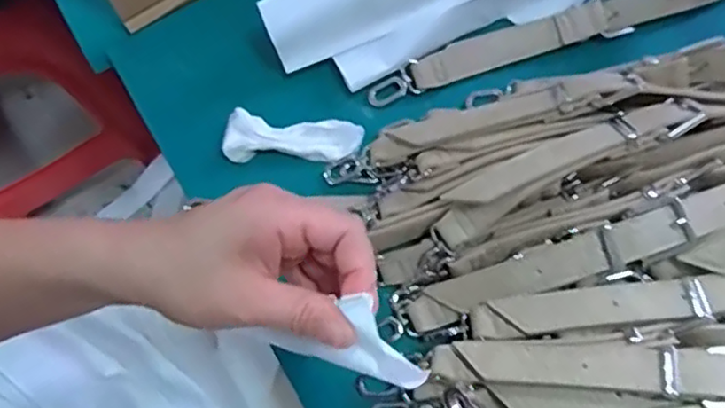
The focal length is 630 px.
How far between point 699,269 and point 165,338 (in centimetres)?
40.1

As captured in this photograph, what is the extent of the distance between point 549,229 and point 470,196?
5.9 cm

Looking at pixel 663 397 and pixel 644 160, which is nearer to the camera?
pixel 663 397

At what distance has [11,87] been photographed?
1.380 meters

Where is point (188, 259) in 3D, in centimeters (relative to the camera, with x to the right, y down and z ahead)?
(-7.5, 2.4, 27.1)

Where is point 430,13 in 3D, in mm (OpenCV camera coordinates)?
(49, -138, 459)

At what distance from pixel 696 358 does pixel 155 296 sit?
27.9 cm

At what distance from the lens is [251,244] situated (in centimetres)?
27.3

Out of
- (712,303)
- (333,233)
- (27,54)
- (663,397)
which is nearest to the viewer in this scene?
(333,233)

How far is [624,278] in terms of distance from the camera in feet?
1.276

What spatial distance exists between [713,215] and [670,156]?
4.3 cm

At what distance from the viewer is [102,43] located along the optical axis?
50.3cm

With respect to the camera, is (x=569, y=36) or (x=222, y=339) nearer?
(x=569, y=36)

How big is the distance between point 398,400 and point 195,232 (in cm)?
19.5

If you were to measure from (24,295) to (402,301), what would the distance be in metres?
0.225

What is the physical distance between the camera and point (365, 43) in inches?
18.32

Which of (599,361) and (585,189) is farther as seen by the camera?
(585,189)

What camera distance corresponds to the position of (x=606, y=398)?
0.351 m

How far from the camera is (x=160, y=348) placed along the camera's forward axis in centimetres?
52.4

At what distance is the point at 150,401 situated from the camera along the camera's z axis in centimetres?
44.8

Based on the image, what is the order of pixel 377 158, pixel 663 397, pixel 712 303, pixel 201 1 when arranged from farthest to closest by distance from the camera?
pixel 201 1 → pixel 377 158 → pixel 712 303 → pixel 663 397

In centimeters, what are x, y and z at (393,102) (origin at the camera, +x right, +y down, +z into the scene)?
(2.3, -7.6, 47.1)

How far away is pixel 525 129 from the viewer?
408 mm
